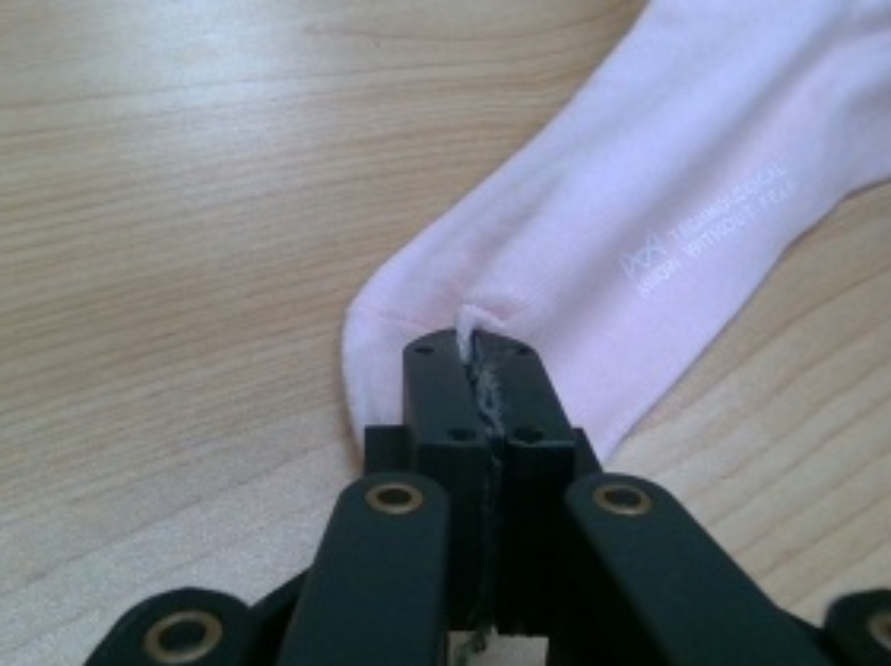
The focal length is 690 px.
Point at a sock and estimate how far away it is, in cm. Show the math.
Location: (689, 191)
Endpoints: (566, 106), (740, 304)
Size in the image = sqrt((740 - 566)^2 + (304 - 106)^2) = 264 px
Real size: about 5.7 cm
Distance from the camera = focal length * real size / size in the image = 690 * 5.7 / 264 = 14.9 cm
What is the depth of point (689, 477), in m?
0.118
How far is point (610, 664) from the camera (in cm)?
6.4
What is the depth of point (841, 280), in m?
0.146
